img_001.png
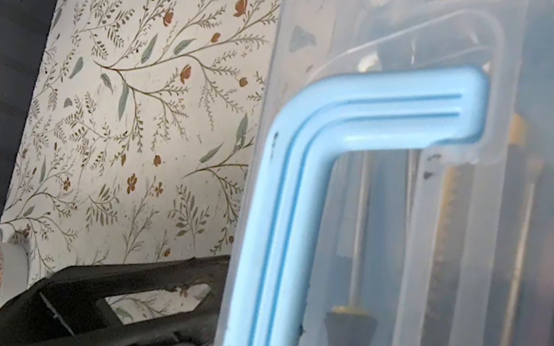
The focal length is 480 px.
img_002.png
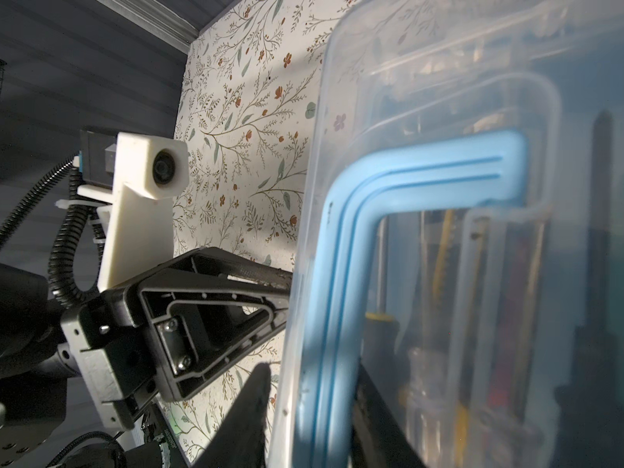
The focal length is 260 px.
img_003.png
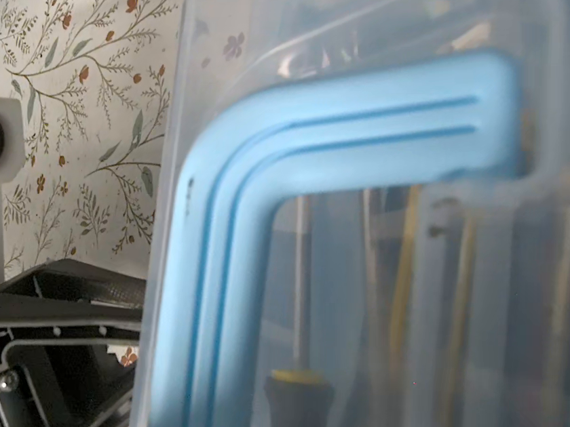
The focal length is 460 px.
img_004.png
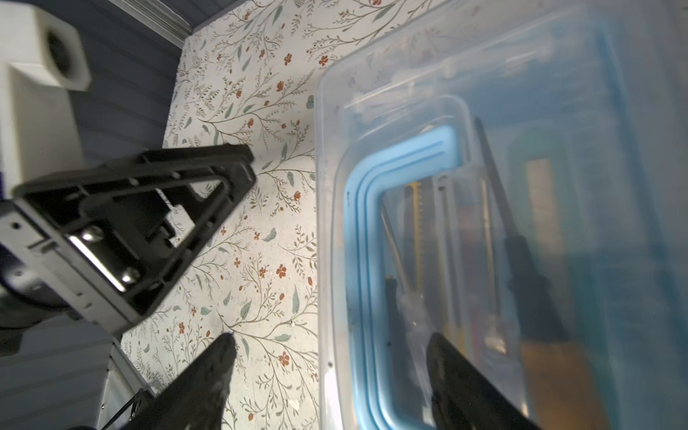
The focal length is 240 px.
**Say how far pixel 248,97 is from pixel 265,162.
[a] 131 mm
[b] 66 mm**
a

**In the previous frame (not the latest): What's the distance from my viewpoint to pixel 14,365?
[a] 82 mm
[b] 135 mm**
b

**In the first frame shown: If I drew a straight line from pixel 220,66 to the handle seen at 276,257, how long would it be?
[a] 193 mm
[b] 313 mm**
b

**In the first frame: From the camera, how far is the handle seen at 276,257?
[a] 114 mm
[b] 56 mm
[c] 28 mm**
a

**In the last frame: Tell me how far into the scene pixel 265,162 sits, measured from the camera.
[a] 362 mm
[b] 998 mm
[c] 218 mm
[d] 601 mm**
a

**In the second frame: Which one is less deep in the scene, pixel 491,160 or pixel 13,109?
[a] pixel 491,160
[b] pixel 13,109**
a

